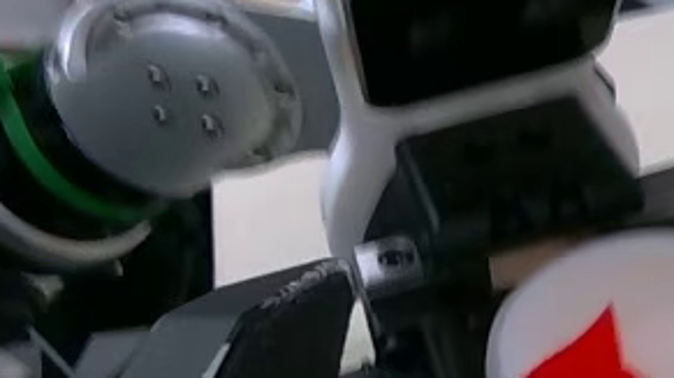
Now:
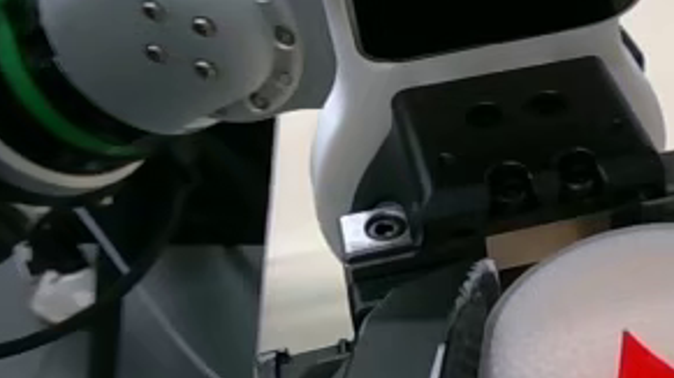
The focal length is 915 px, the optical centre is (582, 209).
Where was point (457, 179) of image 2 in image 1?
moved
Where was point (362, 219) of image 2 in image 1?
moved
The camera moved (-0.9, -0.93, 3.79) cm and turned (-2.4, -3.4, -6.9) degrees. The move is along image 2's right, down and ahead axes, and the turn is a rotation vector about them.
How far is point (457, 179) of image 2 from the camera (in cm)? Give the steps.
Same point in image 1: it moved, so can't triangulate
Depth ≈ 12.0 cm
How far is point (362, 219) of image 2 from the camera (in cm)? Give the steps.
Same point in image 1: it moved, so can't triangulate
Depth ≈ 12.3 cm
